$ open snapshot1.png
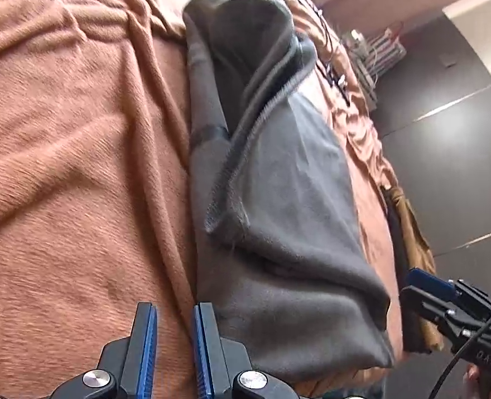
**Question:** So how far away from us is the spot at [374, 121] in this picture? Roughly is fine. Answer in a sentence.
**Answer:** It's roughly 1851 millimetres from the lens.

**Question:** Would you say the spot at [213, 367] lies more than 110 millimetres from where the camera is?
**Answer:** No.

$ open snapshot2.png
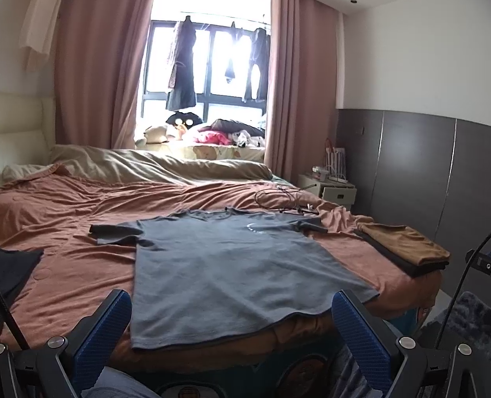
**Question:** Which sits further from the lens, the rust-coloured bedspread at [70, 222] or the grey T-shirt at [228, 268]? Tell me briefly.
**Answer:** the rust-coloured bedspread

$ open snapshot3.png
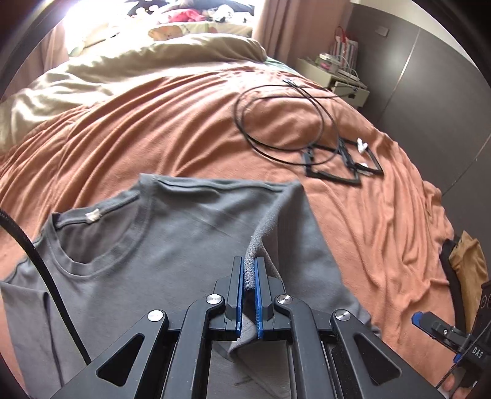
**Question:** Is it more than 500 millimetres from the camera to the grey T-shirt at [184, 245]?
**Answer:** No.

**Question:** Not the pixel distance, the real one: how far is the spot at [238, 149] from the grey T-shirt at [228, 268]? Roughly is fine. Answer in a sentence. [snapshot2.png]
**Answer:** The distance is about 1674 millimetres.

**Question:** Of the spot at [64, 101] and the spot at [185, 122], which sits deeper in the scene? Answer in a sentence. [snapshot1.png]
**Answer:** The spot at [185, 122], it's more distant.

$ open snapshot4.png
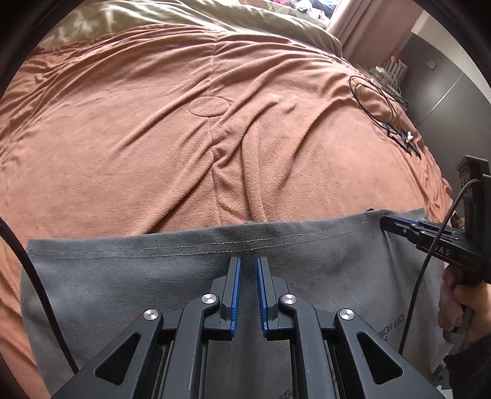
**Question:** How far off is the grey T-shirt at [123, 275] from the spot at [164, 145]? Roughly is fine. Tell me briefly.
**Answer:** Somewhere around 134 millimetres.

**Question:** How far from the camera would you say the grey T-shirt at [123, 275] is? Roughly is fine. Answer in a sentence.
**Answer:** It's 107 millimetres away.

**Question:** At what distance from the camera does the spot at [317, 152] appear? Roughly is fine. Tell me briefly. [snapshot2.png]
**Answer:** Roughly 2272 millimetres from the viewpoint.

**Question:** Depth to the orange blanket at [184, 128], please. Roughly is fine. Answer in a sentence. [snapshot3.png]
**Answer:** Its depth is about 268 millimetres.

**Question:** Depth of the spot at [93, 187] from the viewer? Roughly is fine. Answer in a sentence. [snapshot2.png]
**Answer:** It's about 1074 millimetres away.

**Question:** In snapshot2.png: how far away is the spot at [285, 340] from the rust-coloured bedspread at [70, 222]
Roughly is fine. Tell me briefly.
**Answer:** roughly 842 millimetres

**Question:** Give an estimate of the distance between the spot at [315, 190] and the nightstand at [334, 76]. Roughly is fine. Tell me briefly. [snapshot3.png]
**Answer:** Around 1038 millimetres.

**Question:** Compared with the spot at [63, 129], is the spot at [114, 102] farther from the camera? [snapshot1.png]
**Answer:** Yes.

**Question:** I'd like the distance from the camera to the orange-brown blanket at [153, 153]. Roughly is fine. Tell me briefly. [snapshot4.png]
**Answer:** Looks like 167 millimetres.

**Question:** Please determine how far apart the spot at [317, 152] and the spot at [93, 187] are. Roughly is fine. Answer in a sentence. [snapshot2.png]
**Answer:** They're about 1956 millimetres apart.

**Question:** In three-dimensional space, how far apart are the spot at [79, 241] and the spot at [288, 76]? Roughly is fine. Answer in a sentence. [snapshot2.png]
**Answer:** It comes to 2041 millimetres.

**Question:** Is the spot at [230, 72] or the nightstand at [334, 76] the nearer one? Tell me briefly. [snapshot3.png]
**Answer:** The spot at [230, 72], it seems.

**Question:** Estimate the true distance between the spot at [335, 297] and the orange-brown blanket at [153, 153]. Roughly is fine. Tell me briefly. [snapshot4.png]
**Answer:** roughly 216 millimetres

